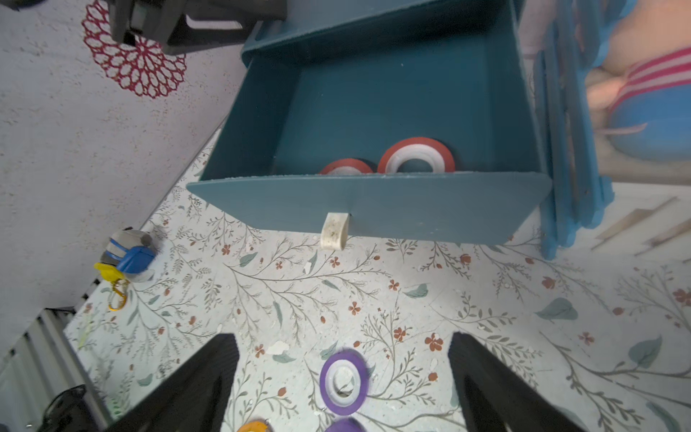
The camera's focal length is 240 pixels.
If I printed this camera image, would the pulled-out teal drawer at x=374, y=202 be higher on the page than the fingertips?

yes

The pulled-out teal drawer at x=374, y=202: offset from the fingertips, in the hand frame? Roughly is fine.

1 in to the right, 1 in up and 2 in forward

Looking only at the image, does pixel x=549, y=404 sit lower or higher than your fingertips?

lower

